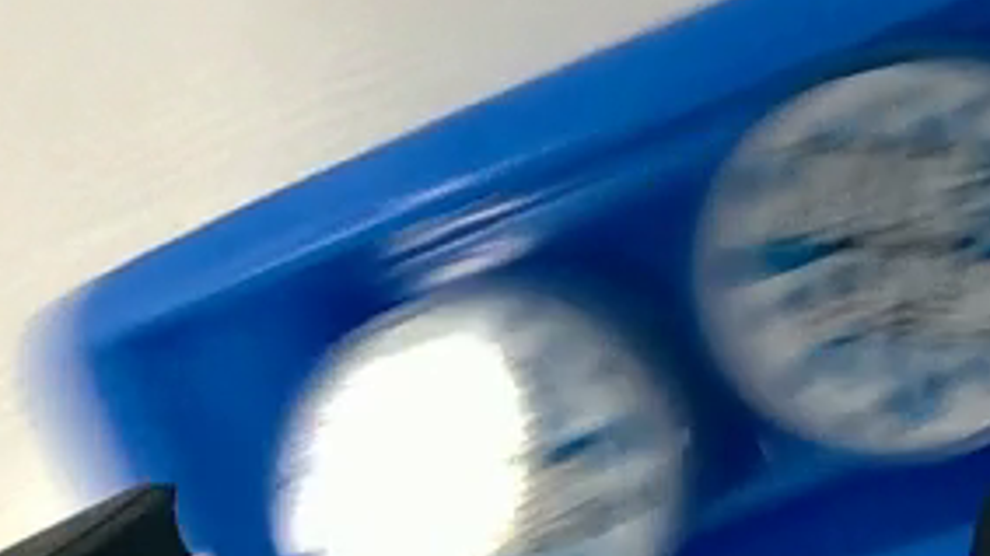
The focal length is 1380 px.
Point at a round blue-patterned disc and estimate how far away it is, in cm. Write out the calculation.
Position in the image: (914, 267)
Edge pixels: (914, 61), (914, 452)
Size in the image = 452 - 61 = 391 px
Real size ~ 6.0 cm
Distance from the camera = focal length * real size / size in the image = 1380 * 6.0 / 391 = 21.2 cm
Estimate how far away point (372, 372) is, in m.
0.225
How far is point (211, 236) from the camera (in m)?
0.219
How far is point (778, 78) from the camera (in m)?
0.205
